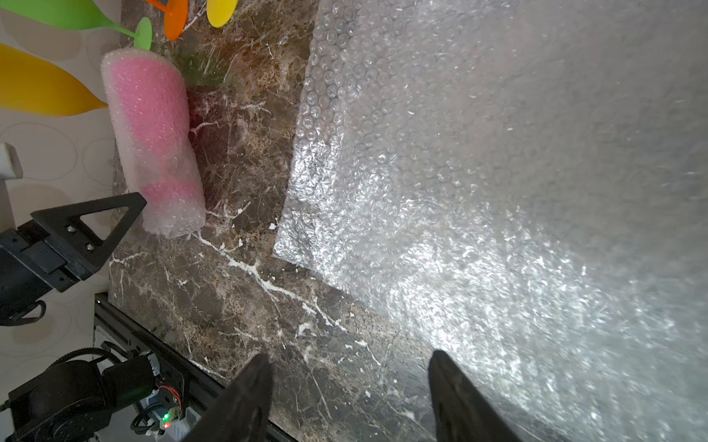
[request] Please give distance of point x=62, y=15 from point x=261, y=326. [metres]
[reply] 0.528 metres
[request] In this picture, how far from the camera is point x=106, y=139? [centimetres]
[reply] 58.4 centimetres
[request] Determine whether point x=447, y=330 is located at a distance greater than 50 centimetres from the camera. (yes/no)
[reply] No
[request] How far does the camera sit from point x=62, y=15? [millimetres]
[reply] 382 millimetres
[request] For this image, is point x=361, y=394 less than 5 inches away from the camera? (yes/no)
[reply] No
